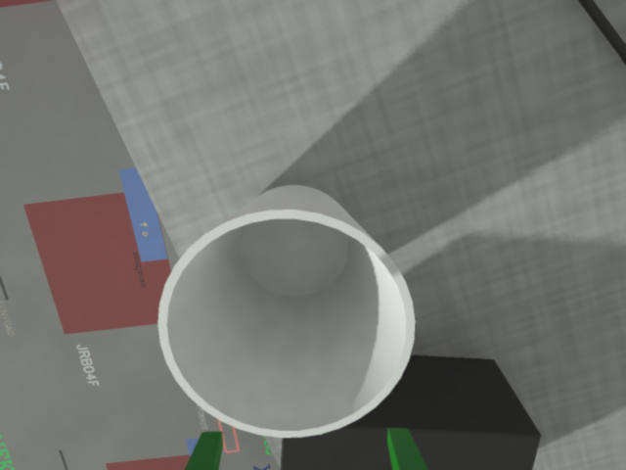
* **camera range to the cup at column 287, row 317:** 24.3 cm.
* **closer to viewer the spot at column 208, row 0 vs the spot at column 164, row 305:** The spot at column 164, row 305.
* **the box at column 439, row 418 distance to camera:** 22.6 cm.
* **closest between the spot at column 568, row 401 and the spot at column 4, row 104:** The spot at column 4, row 104.
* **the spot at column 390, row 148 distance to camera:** 24.0 cm.
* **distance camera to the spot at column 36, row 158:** 24.1 cm.
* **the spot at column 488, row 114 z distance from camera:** 23.5 cm.
